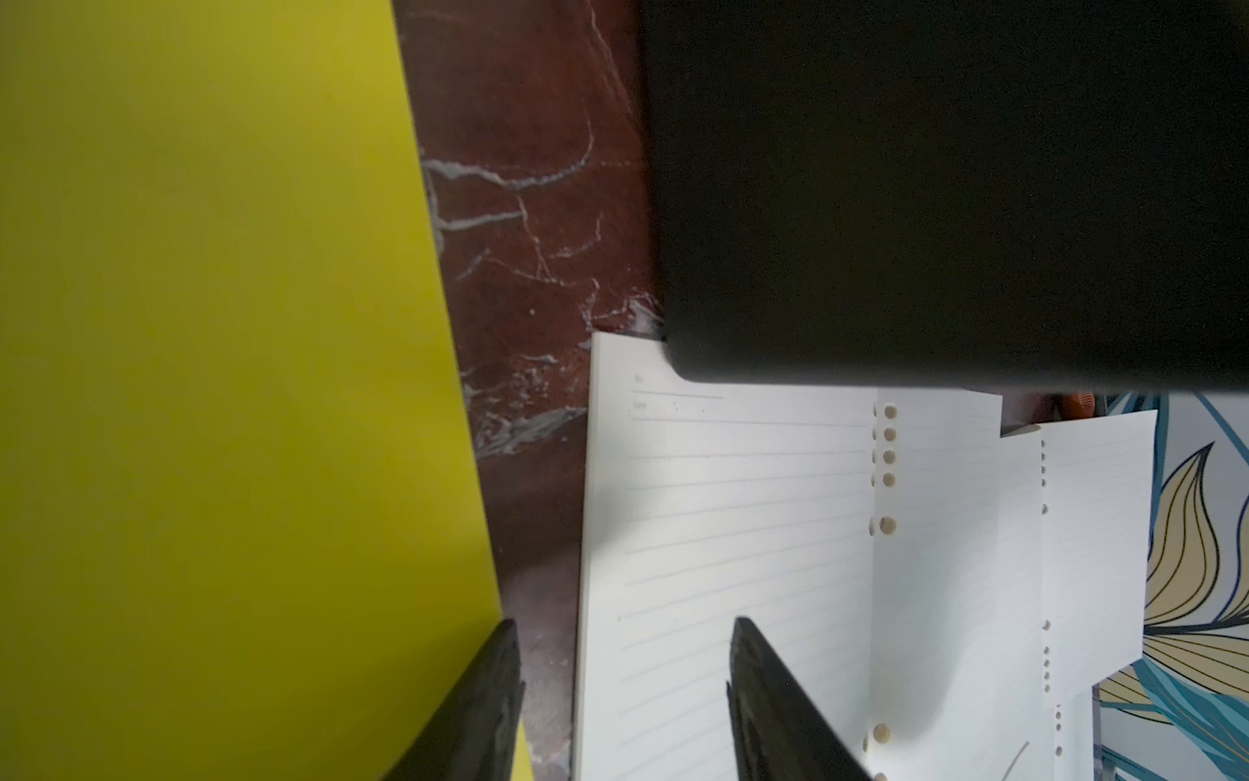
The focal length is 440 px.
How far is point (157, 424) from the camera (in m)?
0.068
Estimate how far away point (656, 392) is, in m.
0.125
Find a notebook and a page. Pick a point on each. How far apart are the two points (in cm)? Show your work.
Notebook: pixel (926, 551), depth ≈ 22.0 cm
Page: pixel (1095, 453), depth ≈ 35.4 cm
Gap in the image plane ≈ 23.3 cm
Depth gap = 35.4 − 22.0 = 13.4 cm
Straight-line distance = √(gap in the image plane² + depth gap²) = √(23.3² + 13.4²) = 26.9 cm
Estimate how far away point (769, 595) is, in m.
0.154
